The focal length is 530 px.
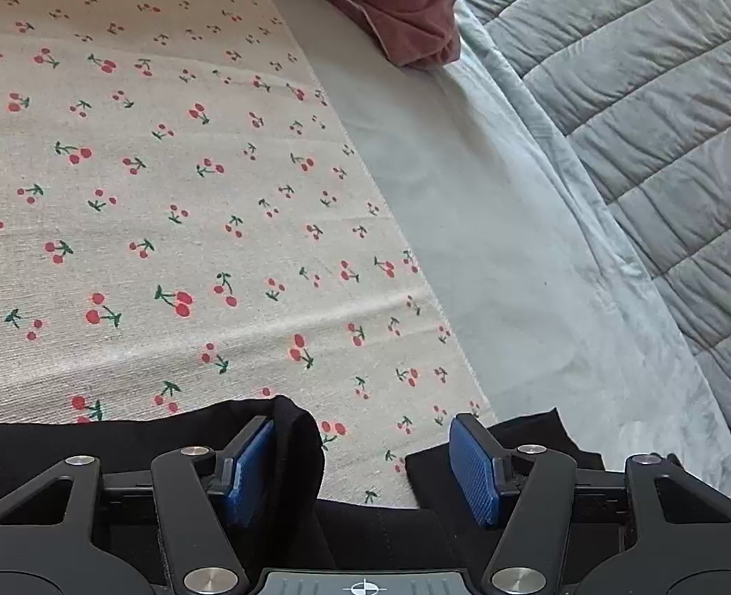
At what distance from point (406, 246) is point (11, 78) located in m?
0.272

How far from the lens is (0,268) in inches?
6.21

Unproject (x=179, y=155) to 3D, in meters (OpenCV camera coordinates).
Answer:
(-0.097, -0.074, 0.254)

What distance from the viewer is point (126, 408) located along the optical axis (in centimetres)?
17.1

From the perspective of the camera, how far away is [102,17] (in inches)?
10.26

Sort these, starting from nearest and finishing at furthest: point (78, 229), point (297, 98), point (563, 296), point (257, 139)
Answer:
point (78, 229) < point (257, 139) < point (297, 98) < point (563, 296)

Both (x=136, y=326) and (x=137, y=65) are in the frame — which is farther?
(x=137, y=65)

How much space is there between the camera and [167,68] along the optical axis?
0.921 feet

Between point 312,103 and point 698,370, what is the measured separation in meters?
0.682

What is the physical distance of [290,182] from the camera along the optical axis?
0.310m

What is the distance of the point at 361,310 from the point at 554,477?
0.690ft

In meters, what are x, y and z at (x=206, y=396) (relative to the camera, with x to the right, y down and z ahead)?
(-0.063, 0.039, 0.198)

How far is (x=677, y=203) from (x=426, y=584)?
832 mm

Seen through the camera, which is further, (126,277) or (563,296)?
(563,296)

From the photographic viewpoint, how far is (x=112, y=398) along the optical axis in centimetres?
16.8

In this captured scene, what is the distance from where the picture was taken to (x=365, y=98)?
1.482 ft

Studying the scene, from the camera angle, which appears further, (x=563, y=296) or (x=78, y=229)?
(x=563, y=296)

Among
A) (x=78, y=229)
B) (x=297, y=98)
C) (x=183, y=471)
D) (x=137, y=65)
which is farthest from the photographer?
(x=297, y=98)

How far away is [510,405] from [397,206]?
16.8 cm

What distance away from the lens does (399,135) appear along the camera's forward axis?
461 mm

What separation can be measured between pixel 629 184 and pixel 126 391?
80.1 centimetres

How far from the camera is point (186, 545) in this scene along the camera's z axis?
6.8cm

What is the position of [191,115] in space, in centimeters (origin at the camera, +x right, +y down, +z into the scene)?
(-9.9, -10.4, 27.6)
